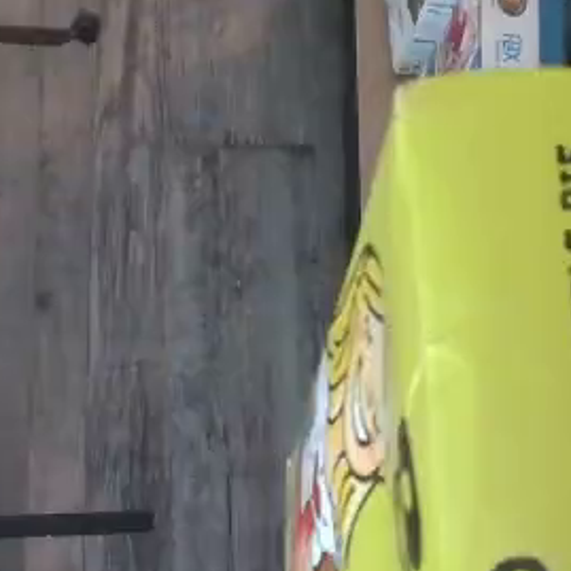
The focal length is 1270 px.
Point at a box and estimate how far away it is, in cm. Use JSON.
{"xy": [508, 22], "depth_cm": 92.5}
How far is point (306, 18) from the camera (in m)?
1.24
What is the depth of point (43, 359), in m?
1.10
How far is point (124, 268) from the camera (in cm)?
113.6
